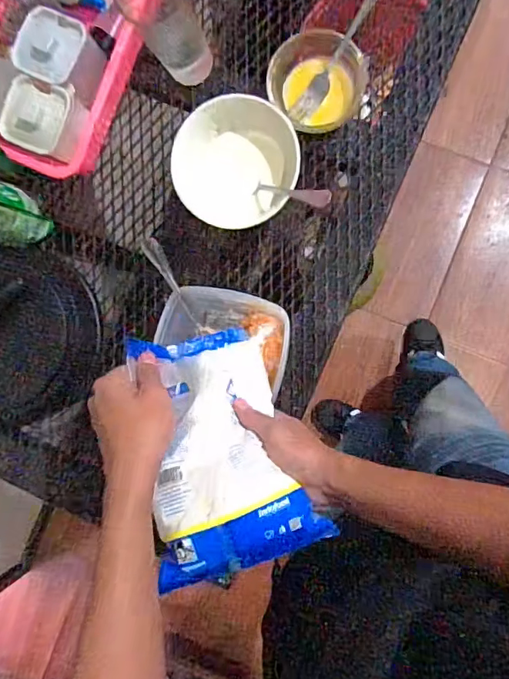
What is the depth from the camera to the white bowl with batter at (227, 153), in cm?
61.1
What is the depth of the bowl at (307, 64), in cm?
60.8
